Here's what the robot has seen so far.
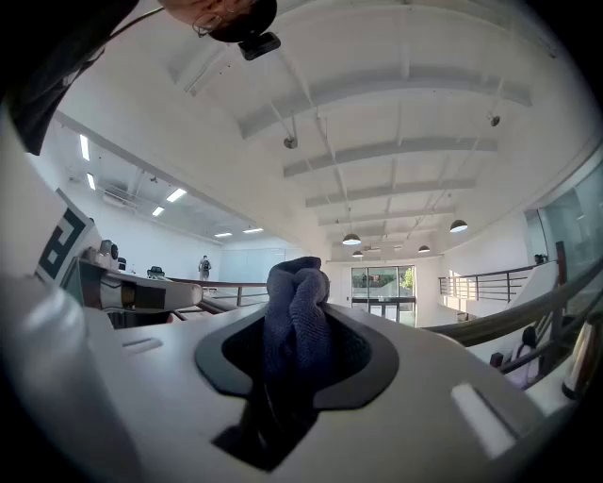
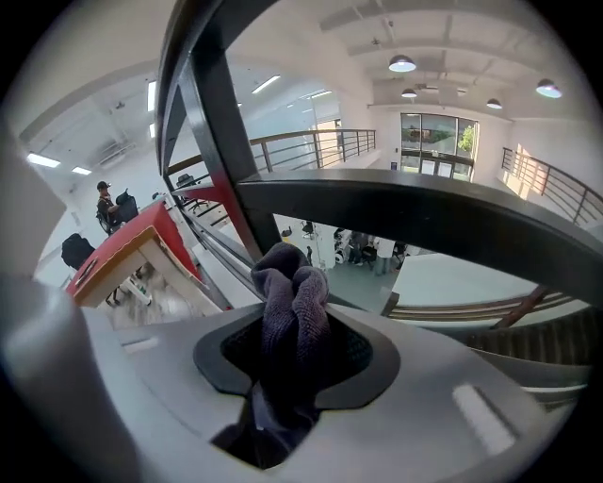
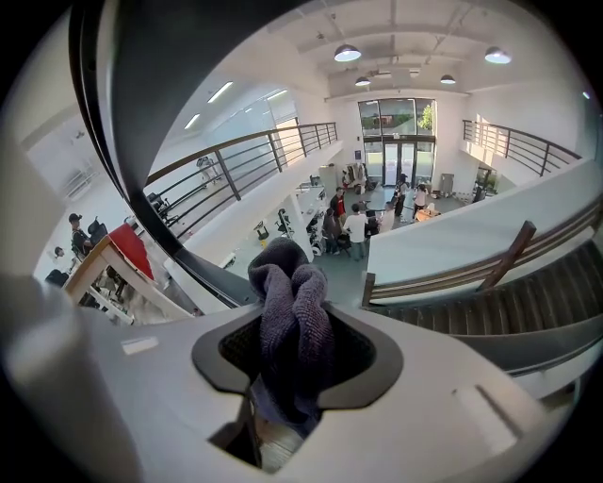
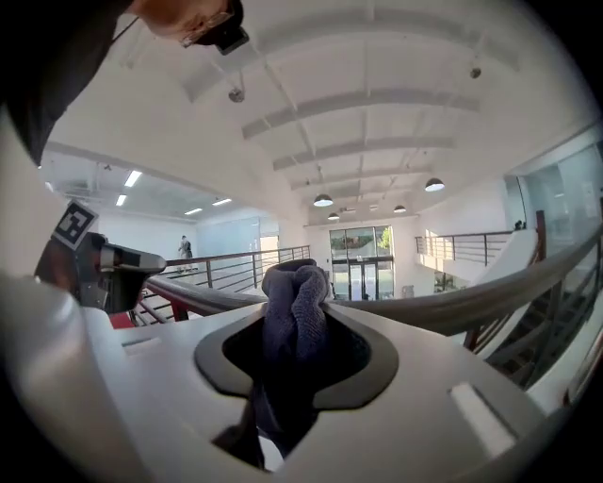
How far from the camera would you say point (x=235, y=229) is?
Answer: About 18 feet.
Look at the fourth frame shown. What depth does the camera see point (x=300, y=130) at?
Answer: About 9 feet.
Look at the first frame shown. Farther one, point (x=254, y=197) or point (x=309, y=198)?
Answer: Point (x=309, y=198).
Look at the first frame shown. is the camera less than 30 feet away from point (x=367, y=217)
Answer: Yes.
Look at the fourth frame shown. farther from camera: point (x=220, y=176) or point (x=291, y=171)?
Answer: Point (x=291, y=171).
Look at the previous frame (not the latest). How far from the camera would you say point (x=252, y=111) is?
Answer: About 12 feet.
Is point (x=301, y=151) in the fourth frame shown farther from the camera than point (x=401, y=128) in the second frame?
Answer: No.
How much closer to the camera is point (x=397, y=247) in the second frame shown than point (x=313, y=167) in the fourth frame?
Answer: 3 feet.
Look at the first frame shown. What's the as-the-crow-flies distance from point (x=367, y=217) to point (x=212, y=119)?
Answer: About 17 feet.
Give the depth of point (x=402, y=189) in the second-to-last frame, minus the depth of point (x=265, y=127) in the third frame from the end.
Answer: -3 feet.
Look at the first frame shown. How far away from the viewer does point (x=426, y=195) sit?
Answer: About 11 feet.
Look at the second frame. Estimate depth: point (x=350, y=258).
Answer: About 13 feet.
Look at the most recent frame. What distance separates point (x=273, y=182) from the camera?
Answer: About 14 feet.
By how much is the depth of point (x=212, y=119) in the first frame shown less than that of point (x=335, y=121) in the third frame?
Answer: 12 feet.
